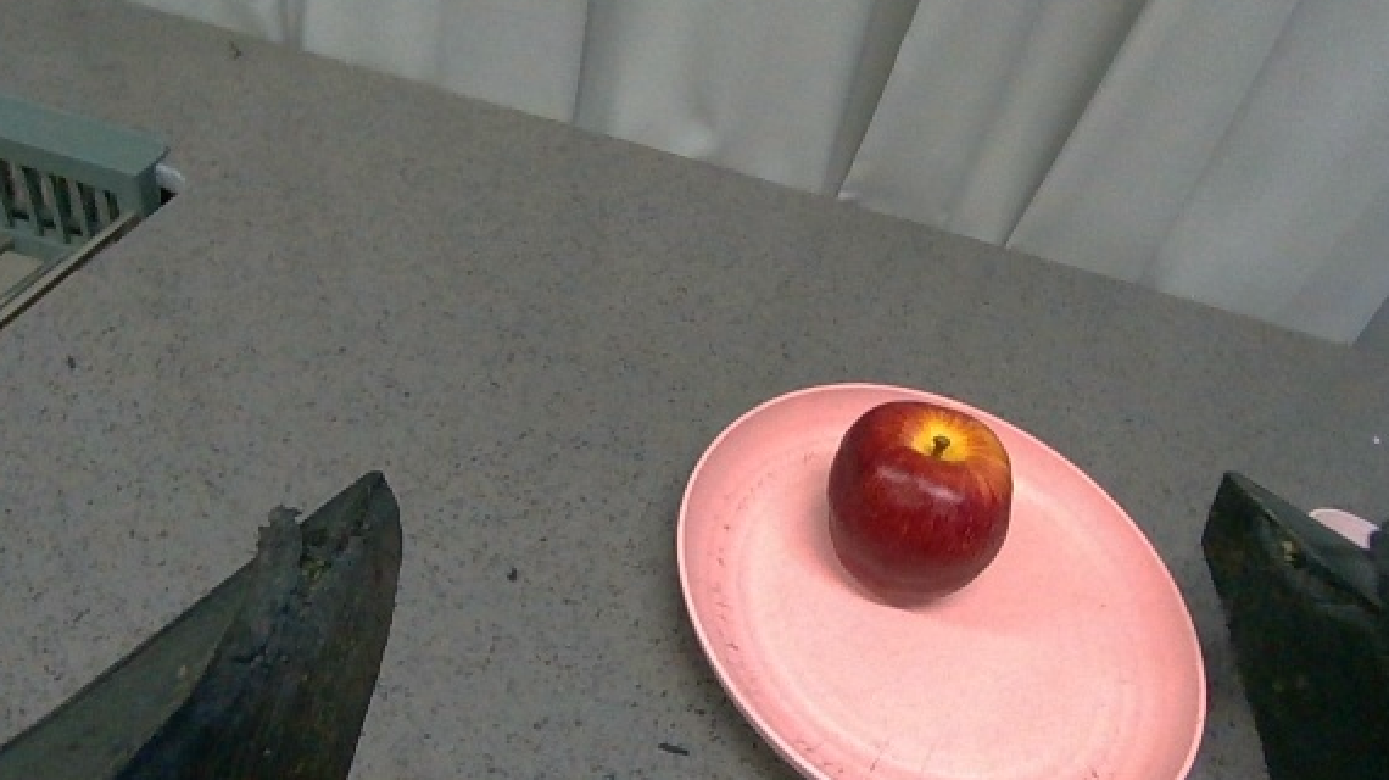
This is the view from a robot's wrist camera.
> Tell me the width of the apple near (919, 498) in the real world. Give it in metres.
0.072
> Okay, the apple near (919, 498) versus the grey slatted rack near (25, 205): which one's closer to the camera?
apple
> How far is the plate near (1024, 708) from where the picture was taken? Give it in metres.
0.390
